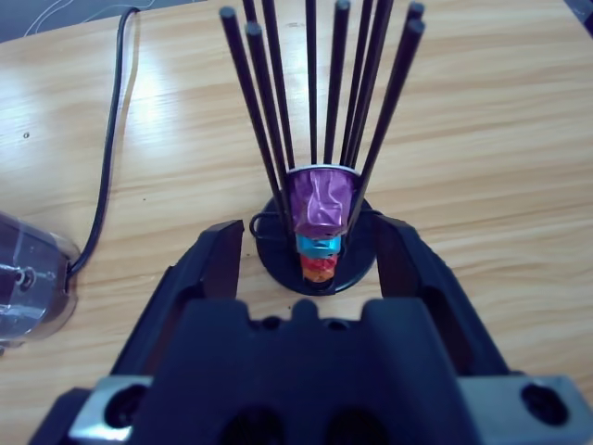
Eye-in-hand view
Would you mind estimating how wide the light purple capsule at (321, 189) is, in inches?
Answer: Approximately 1.0 in.
